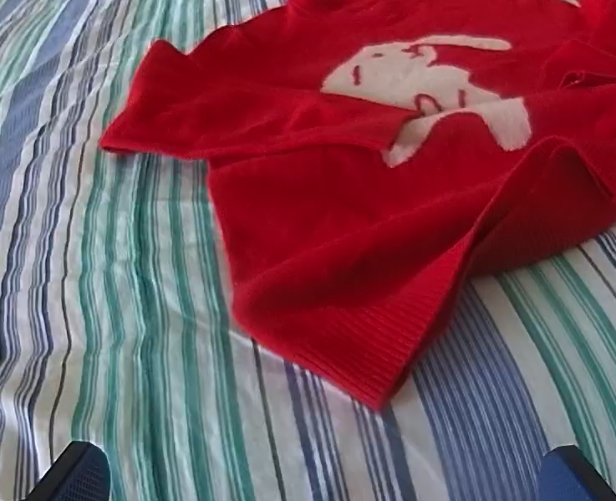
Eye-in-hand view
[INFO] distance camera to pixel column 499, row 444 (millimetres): 251
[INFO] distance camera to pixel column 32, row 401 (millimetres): 296
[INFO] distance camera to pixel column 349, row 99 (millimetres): 441
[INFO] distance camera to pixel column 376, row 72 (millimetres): 476
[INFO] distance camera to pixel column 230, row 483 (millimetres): 257
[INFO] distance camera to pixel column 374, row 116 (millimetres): 406
